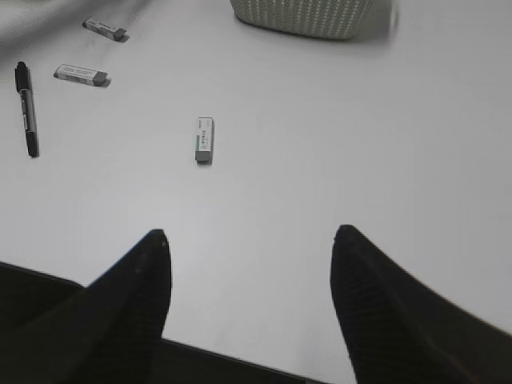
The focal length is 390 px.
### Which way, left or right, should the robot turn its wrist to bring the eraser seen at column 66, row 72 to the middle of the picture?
left

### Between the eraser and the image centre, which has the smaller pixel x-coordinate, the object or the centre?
the object

